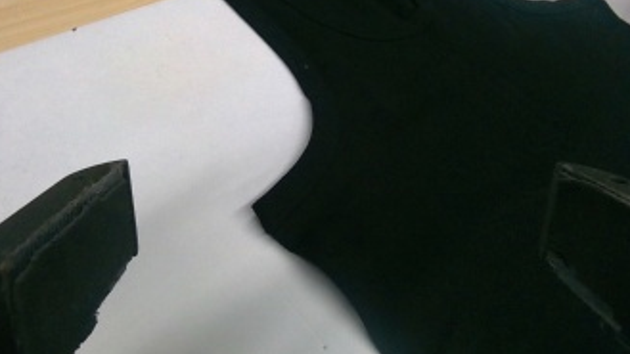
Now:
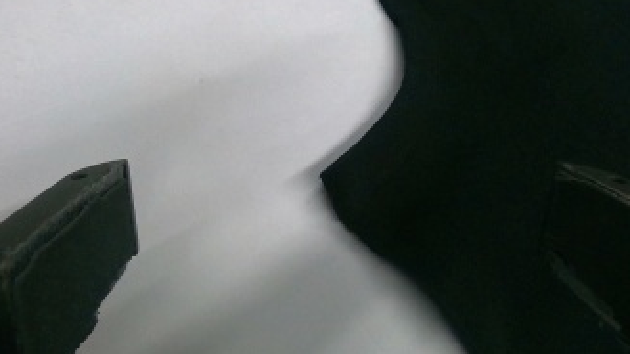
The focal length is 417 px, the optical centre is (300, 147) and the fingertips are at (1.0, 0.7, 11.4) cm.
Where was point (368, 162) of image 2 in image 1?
[284, 196]
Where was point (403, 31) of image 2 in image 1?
[313, 106]
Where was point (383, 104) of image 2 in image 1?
[295, 158]
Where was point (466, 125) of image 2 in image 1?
[355, 165]
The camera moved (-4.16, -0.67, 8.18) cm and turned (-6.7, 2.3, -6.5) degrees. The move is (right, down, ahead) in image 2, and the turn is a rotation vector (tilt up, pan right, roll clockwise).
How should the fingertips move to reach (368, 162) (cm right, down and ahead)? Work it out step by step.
Match in image 1: (284, 196)
Lens distortion: small
Corrected for the turn = (284, 196) rotated by (6.7, -2.3, 6.5) degrees = (265, 144)
Shift in x = 265 - 368 = -103 px
Pixels from centre = 265 - 300 = -35 px
Depth = (focal length * move right - pixels from centre * move ahead) / shift = (417 * (-4.16) - (-35) * 8.18) / (-103) = (-1734.72 - (-286.3)) / (-103) = -1448.42 / (-103) = 14.1 cm
Right of the camera = (x - centre x) * depth / focal length = (368 - 300) * 14.1 / 417 = 2.3 cm
Down from the camera = (y - centre y) * depth / focal length = (162 - 147) * 14.1 / 417 = 0.5 cm
Offset = (right, down, depth) - fingertips = (2.3, 0.5, 14.1) - (1.0, 0.7, 11.4) = (1.3, -0.2, 2.7) cm
Is that point where the fingertips would close? no
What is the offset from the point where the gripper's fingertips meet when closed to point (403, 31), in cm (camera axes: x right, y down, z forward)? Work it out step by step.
Match in image 1: (313, 106)
Lens distortion: small
Corrected for the turn = (313, 106) rotated by (6.7, -2.3, 6.5) degrees = (304, 57)
Shift in x = 304 - 403 = -99 px
Pixels from centre = 304 - 300 = 4 px
Depth = (focal length * move right - pixels from centre * move ahead) / shift = (417 * (-4.16) - 4 * 8.18) / (-99) = (-1734.72 - 32.72) / (-99) = -1767.44 / (-99) = 17.9 cm
Right of the camera = (x - centre x) * depth / focal length = (403 - 300) * 17.9 / 417 = 4.4 cm
Down from the camera = (y - centre y) * depth / focal length = (31 - 147) * 17.9 / 417 = -5.0 cm
Offset = (right, down, depth) - fingertips = (4.4, -5.0, 17.9) - (1.0, 0.7, 11.4) = (3.4, -5.7, 6.5) cm
Is that point where the fingertips would close? no
